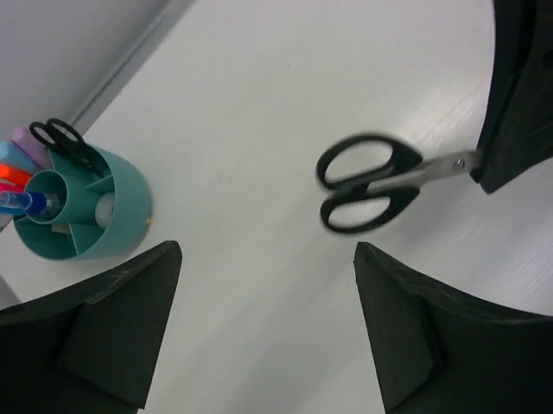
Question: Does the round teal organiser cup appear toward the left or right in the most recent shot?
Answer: Left.

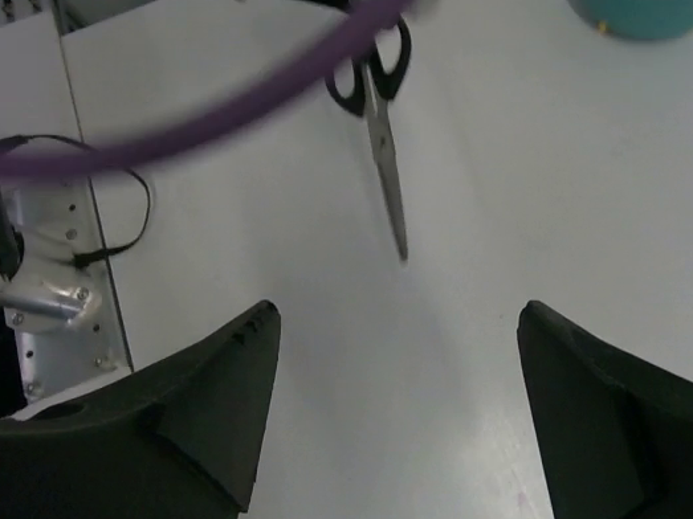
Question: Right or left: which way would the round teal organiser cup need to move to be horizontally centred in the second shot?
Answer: Left.

